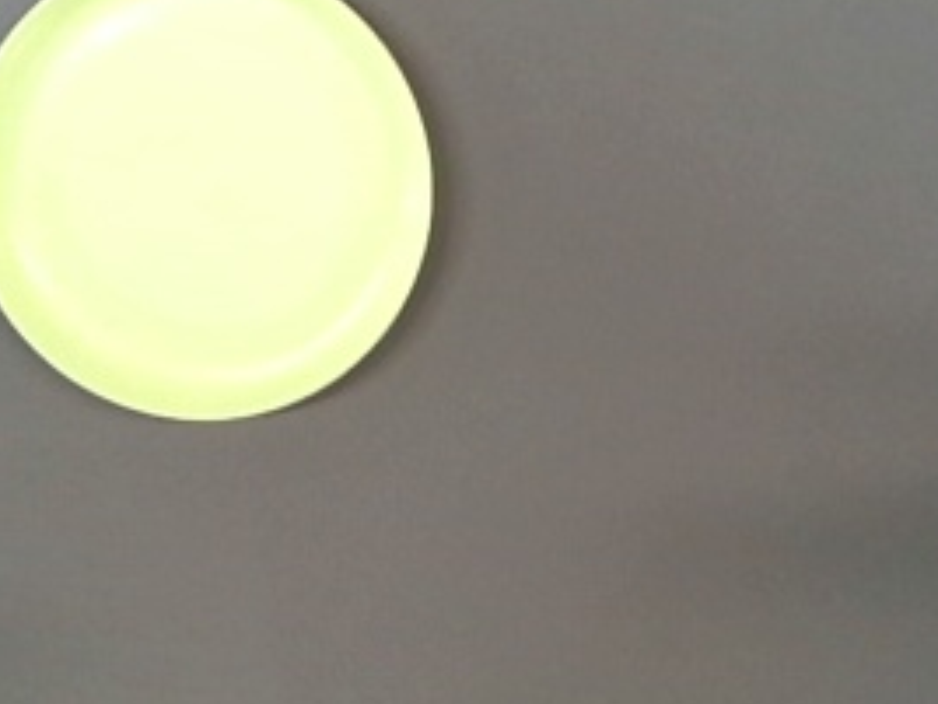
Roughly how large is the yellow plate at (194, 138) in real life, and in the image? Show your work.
Real size ≈ 18.7 cm
Edge pixels: (28, 14), (367, 353)
Size in pixels = √((367 - 28)² + (353 - 14)²) = 479 px
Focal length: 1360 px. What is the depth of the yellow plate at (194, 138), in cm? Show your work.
Distance = focal length × real size / size in pixels = 1360 × 18.7 / 479 = 53.1 cm
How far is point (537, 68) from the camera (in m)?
0.54
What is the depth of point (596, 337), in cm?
55.7
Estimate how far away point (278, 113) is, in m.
0.54
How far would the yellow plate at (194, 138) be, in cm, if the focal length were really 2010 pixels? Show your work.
Distance = focal length × real size / size in pixels = 2010 × 18.7 / 479 = 78.5 cm
